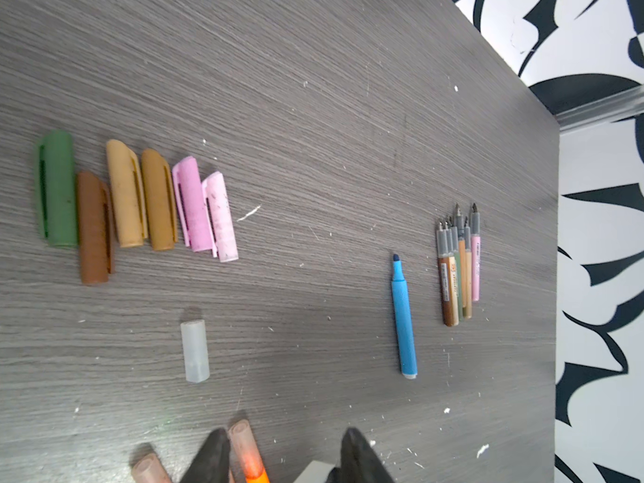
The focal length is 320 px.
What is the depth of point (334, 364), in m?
0.289
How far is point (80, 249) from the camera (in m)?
0.175
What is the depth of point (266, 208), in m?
0.252
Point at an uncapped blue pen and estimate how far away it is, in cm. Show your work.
Position in the image: (403, 317)
Endpoints: (395, 254), (410, 377)
Span in pixels = sqrt((410 - 395)**2 + (377 - 254)**2) = 124 px
Actual span ~ 12.3 cm
Distance from the camera = focal length * actual span / span in pixels = 320 * 12.3 / 124 = 31.7 cm
